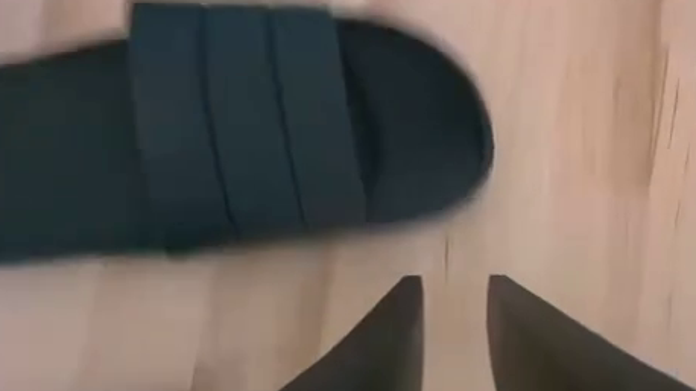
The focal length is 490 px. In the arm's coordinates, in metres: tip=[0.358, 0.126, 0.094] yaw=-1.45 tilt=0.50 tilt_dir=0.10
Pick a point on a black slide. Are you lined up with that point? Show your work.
Black slide: at (192, 145)
Where the gripper would land: (435, 284)
Offset right in the image ≈ -0.087 m
Offset up in the image ≈ 0.049 m
Image right, in the arm's axes = (cos(yaw), sin(yaw)) = (cos(-1.45), sin(-1.45)) = (0.121, -0.993)
Image up, in the arm's axes = (-sin(yaw), cos(yaw)) = (0.993, 0.121)
Move = offset right · image right + offset up · image up = -0.087 · (0.121, -0.993) + 0.049 · (0.993, 0.121) = (0.038, 0.092) m
Target = tip + move = (0.358, 0.126) + (0.038, 0.092) = (0.396, 0.218) m
Length of the move = √(0.038² + 0.092²) = 0.100 m
Lined up (within 0.02 m)? 0.100 ≥ 0.02, so no
